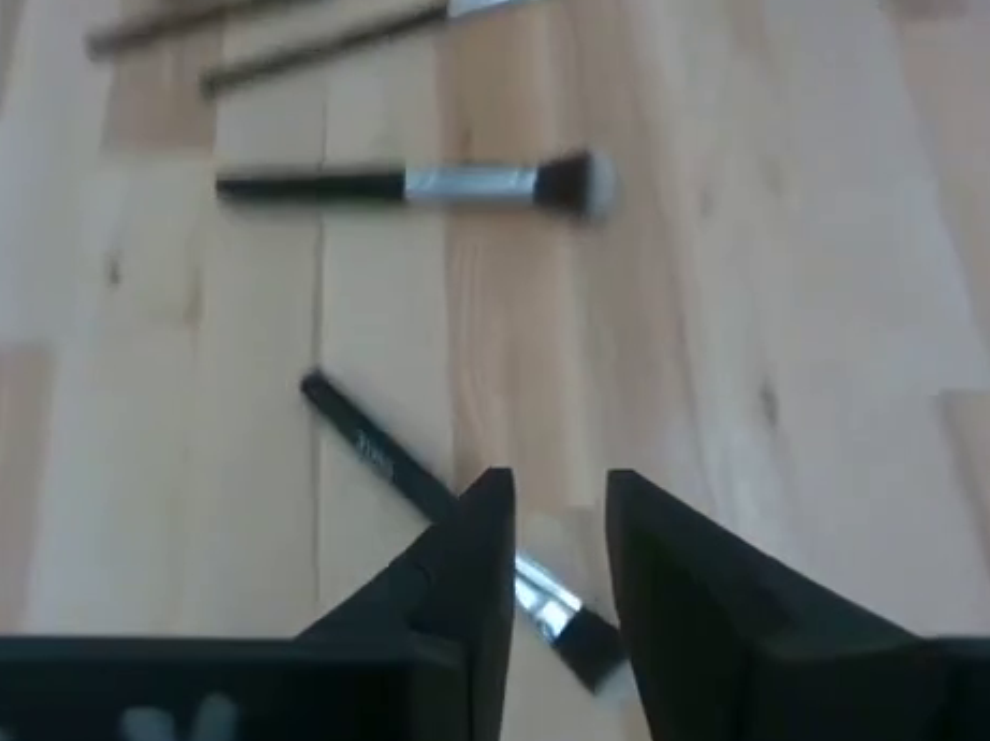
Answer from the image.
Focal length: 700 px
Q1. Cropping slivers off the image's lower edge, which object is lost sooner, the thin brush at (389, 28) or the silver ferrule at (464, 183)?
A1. the silver ferrule

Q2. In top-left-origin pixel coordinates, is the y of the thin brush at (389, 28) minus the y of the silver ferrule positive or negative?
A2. negative

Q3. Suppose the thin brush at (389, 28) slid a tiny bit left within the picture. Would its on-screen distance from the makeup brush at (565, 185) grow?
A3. yes

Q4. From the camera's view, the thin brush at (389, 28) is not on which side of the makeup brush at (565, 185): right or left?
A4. right

